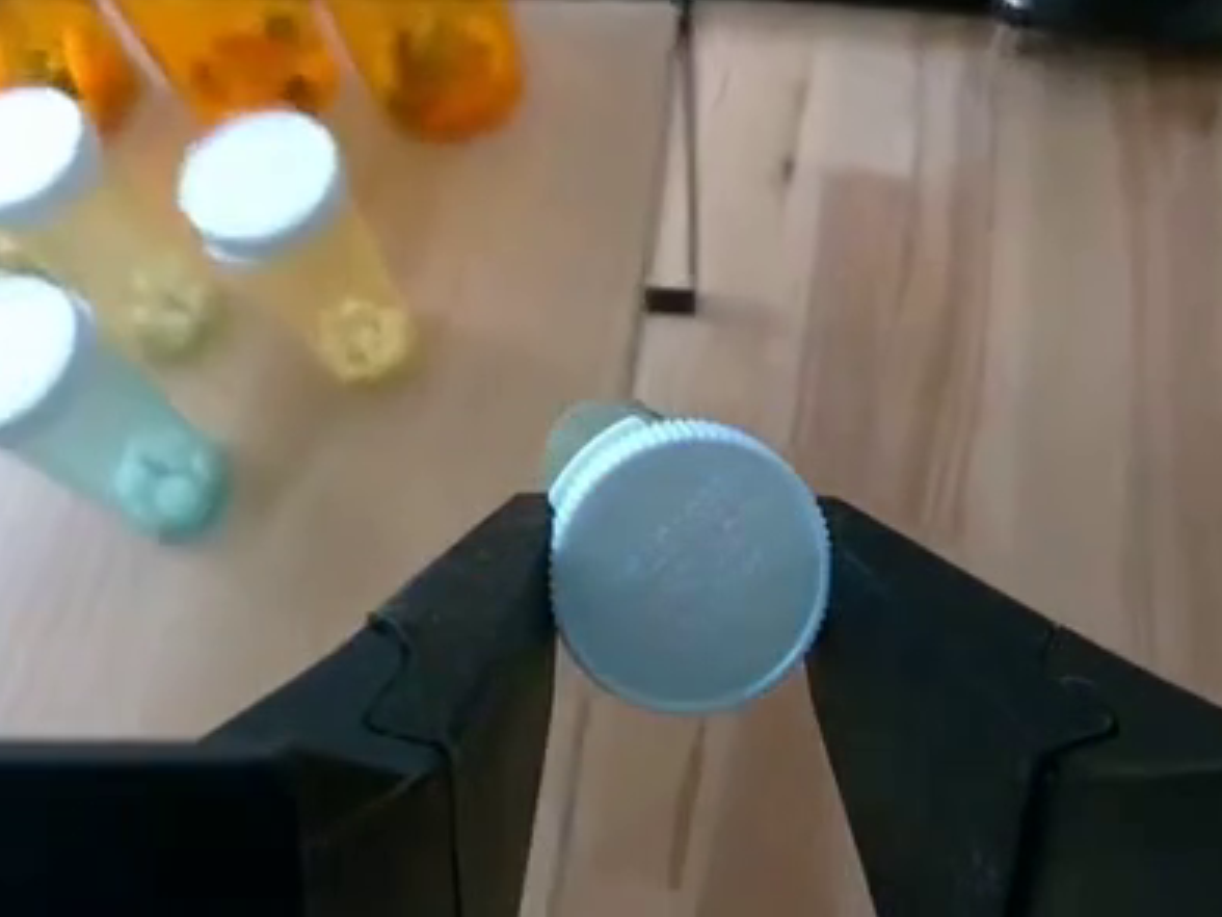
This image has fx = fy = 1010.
Would a 1 centimeter slot accommodate the pale blue medicine bottle widthwise? -> Nope.
The pale blue medicine bottle — depth? Roughly is fine. -> ~9 centimeters.
